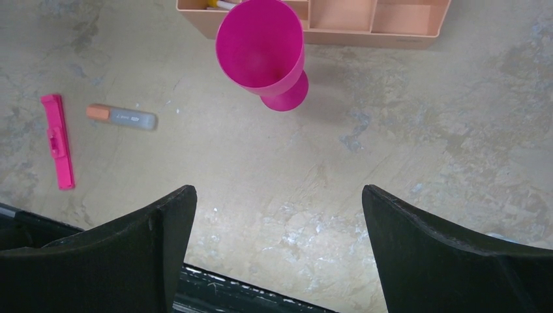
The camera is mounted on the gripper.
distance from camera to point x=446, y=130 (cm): 38.8
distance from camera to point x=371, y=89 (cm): 40.2
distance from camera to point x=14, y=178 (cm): 49.4
